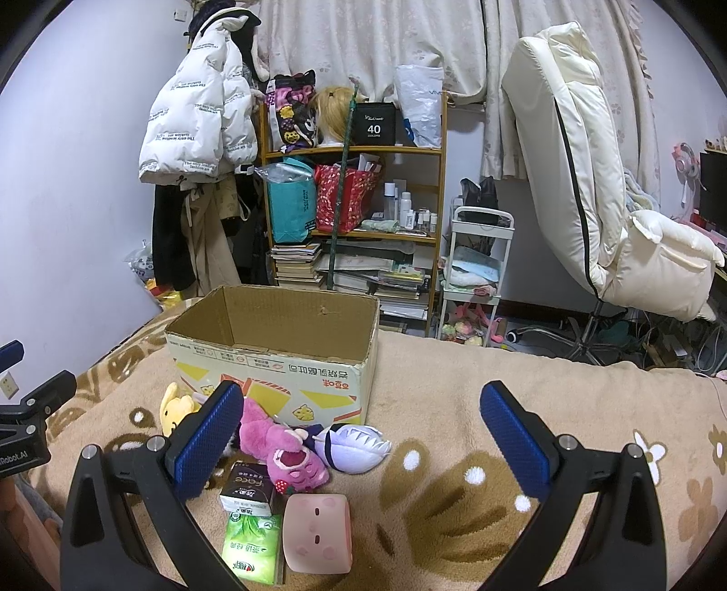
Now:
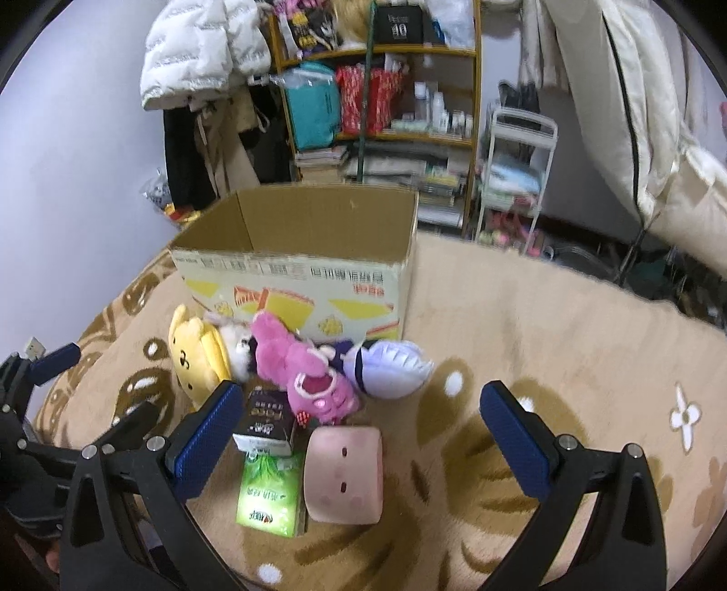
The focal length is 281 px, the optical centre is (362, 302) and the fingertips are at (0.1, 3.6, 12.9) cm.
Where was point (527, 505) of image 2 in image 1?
[489, 554]
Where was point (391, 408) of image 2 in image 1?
[357, 481]
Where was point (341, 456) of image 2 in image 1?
[314, 514]
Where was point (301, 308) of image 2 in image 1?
[279, 397]
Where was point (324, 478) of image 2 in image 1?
[300, 532]
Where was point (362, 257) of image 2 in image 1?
[330, 356]
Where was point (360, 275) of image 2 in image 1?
[328, 372]
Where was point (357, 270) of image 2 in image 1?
[326, 368]
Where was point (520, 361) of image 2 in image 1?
[471, 437]
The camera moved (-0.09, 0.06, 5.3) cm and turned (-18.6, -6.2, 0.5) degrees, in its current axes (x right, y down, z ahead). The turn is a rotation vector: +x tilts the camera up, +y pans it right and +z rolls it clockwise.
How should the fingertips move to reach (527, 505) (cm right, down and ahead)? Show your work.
Match in image 1: (489, 554)
Lens distortion: too large to triangulate
Depth by eye ≈ 16.1 cm
Right of the camera ≈ 14.2 cm
Down from the camera ≈ 17.4 cm
From the fingertips = (right, down, depth) − fingertips = (14.2, 17.4, 16.1) − (0.1, 3.6, 12.9) = (14.1, 13.8, 3.2) cm
Is that point where the fingertips would close? no
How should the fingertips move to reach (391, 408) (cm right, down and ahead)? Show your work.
Match in image 1: (357, 481)
Lens distortion: too large to triangulate
Depth by eye ≈ 24.3 cm
Right of the camera ≈ 2.7 cm
Down from the camera ≈ 9.7 cm
From the fingertips = (right, down, depth) − fingertips = (2.7, 9.7, 24.3) − (0.1, 3.6, 12.9) = (2.6, 6.1, 11.4) cm
Is that point where the fingertips would close? no
